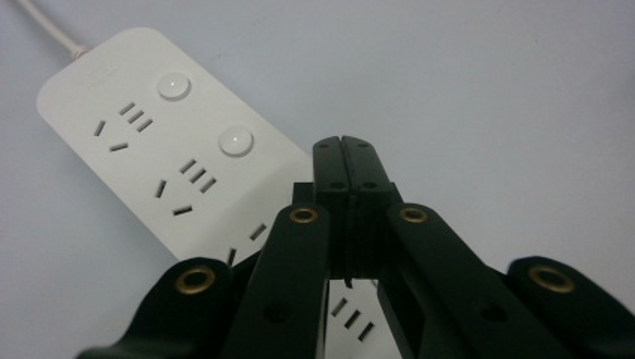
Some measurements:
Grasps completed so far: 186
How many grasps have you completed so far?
186 grasps
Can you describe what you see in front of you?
A white power strip lies diagonally on a plain, pale surface, with its cord leading off at the top left. It has slotted sockets and round buttons. My dark gripper, with its fingers together, reaches in from the bottom and hides part of the strip.
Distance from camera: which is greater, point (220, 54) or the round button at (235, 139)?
point (220, 54)
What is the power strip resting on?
A plain, pale surface
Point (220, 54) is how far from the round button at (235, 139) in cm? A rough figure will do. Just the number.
8
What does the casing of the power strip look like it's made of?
It looks like it's made of smooth, hard plastic.
